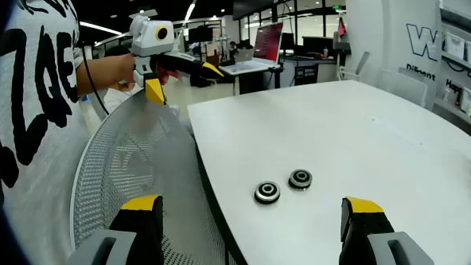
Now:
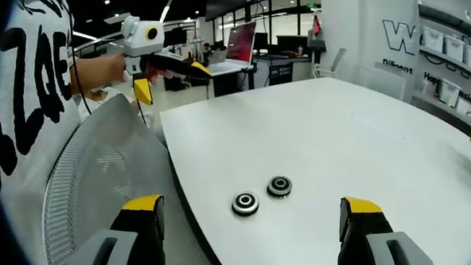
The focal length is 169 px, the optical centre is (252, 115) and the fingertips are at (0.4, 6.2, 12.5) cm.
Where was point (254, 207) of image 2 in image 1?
[275, 196]
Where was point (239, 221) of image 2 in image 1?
[260, 208]
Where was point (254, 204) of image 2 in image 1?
[276, 193]
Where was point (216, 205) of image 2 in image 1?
[238, 192]
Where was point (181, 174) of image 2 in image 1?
[207, 164]
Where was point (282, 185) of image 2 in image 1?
[303, 178]
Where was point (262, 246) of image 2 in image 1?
[282, 233]
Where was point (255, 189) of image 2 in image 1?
[277, 179]
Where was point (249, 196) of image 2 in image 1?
[271, 185]
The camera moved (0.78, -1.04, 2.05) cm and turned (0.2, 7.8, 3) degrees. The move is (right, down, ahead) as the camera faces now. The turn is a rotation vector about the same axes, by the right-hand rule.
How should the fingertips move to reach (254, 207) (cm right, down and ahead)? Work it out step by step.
In image 1: (275, 196)
Lens distortion: too large to triangulate
Depth by eye ≈ 23.0 cm
Right of the camera ≈ 0.3 cm
Down from the camera ≈ 14.2 cm
From the fingertips = (right, down, depth) - fingertips = (0.3, 14.2, 23.0) - (0.4, 6.2, 12.5) = (-0.1, 8.0, 10.5) cm
If I closed now, would that point be between the fingertips? no
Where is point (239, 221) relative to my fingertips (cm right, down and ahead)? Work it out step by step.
In image 1: (260, 208)
Lens distortion: too large to triangulate
Depth by eye ≈ 22.3 cm
Right of the camera ≈ -2.1 cm
Down from the camera ≈ 16.5 cm
From the fingertips = (right, down, depth) - fingertips = (-2.1, 16.5, 22.3) - (0.4, 6.2, 12.5) = (-2.5, 10.3, 9.8) cm
If I closed now, would that point be between the fingertips? no
